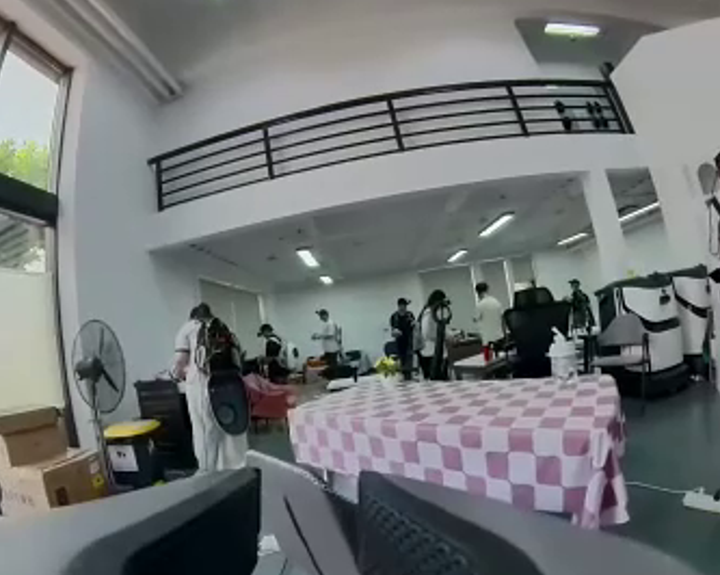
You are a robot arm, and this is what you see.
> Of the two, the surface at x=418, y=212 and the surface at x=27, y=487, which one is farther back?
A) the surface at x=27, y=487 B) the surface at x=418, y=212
B) the surface at x=418, y=212
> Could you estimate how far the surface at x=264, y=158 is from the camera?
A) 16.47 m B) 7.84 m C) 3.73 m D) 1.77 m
C) 3.73 m
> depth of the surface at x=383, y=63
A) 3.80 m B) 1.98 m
A) 3.80 m
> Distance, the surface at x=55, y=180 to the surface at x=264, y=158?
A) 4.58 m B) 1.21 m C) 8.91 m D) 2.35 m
D) 2.35 m
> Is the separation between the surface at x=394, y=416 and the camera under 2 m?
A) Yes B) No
A) Yes
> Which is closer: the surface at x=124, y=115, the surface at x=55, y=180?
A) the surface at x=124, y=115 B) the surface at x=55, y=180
B) the surface at x=55, y=180
